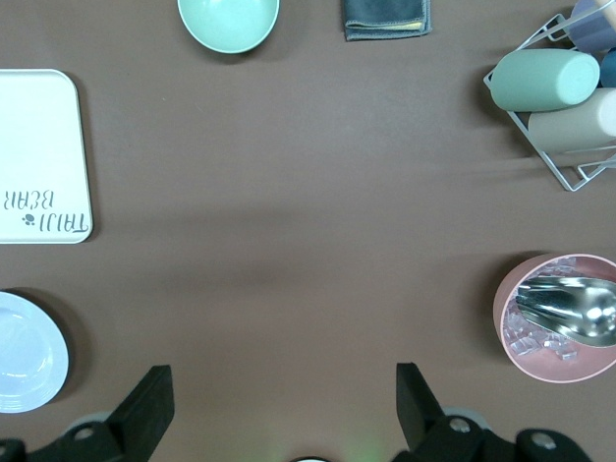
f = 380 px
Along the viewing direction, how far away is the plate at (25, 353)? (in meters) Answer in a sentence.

The camera depth at the plate at (25, 353) is 0.650 metres.

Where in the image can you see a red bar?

I'd need a view that shows the red bar, and this one doesn't.

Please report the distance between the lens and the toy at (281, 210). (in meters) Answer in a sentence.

No toy in view, so I can't say.

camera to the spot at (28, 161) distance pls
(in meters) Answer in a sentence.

The spot at (28, 161) sits 0.599 metres from the camera.

